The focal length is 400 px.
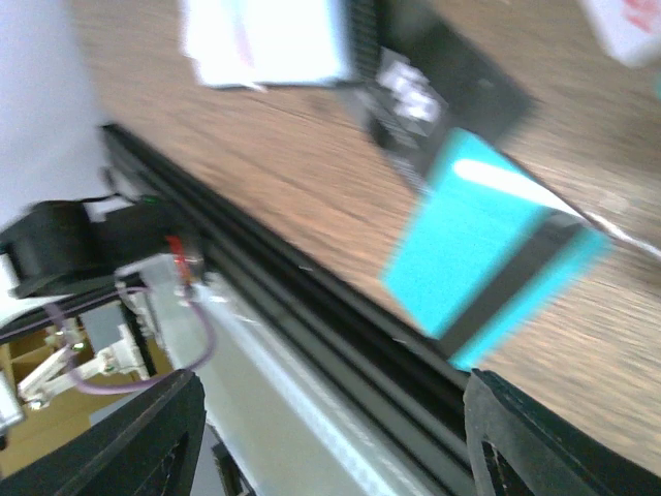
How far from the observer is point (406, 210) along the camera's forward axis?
165mm

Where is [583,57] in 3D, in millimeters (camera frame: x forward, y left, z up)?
(98, -63, 47)

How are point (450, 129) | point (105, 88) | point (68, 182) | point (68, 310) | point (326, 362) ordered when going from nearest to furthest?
point (450, 129) → point (326, 362) → point (105, 88) → point (68, 182) → point (68, 310)

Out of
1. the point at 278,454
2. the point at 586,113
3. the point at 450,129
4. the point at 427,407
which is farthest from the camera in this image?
the point at 278,454

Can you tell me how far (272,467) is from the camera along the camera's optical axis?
511 mm

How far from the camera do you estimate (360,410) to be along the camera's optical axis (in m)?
0.25

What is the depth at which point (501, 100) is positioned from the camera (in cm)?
11.7

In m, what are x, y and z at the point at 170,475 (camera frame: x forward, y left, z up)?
(0.081, 0.032, -0.046)

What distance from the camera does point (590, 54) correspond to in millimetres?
97

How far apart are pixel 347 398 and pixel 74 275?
285 mm

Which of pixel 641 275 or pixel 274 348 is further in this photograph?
pixel 274 348

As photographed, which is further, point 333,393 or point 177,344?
point 177,344

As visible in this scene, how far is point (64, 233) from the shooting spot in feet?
1.22

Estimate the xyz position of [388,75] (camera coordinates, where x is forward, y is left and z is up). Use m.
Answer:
(0.147, -0.022, 0.063)

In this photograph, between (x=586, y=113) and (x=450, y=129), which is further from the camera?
(x=450, y=129)

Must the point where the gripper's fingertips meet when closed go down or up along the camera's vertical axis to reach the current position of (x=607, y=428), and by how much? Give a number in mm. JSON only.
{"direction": "down", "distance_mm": 23}

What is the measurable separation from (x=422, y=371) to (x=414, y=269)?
0.200 ft

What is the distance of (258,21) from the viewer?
180 mm

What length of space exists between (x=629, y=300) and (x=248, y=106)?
207 mm

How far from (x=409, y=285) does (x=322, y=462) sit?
240 mm

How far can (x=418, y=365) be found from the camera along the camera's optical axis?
203 millimetres

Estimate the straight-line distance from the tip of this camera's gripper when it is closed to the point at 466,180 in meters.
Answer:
0.08

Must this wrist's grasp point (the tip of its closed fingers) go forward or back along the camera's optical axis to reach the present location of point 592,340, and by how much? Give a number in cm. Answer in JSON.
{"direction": "forward", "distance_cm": 2.6}

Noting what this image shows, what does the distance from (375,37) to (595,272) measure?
0.11 meters

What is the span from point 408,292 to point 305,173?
8.4 cm

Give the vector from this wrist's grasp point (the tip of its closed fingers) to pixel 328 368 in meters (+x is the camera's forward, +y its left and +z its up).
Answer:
(0.175, 0.001, -0.046)

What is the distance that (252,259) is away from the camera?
0.32 meters
